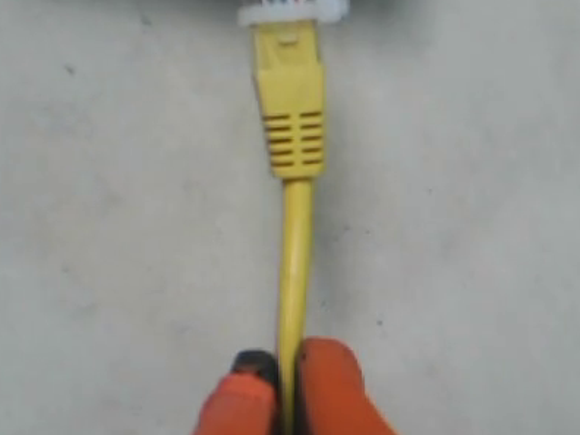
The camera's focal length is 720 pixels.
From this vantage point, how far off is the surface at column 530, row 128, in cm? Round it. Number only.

17

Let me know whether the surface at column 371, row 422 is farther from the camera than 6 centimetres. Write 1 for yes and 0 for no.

1

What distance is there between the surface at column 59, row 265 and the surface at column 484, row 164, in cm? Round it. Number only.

10

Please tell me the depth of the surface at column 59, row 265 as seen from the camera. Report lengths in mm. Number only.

148

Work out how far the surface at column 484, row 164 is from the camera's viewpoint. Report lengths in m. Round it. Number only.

0.17

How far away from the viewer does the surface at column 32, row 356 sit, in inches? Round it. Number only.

6

